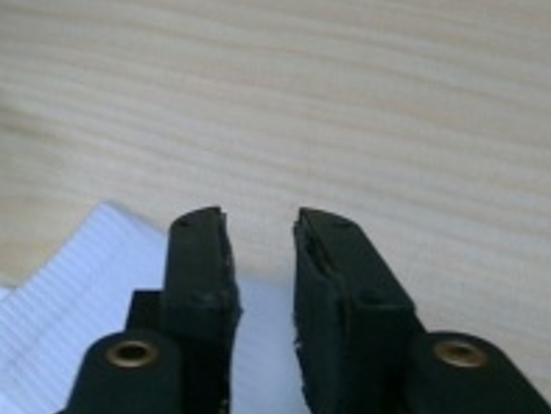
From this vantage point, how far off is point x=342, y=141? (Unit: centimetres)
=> 22.8 centimetres
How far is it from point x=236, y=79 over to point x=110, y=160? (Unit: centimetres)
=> 5.9 centimetres
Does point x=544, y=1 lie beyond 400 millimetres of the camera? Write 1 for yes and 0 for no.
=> 0
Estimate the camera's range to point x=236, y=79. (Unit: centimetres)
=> 24.3 centimetres
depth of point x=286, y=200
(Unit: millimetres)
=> 219 millimetres
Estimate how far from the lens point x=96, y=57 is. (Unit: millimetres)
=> 251 millimetres
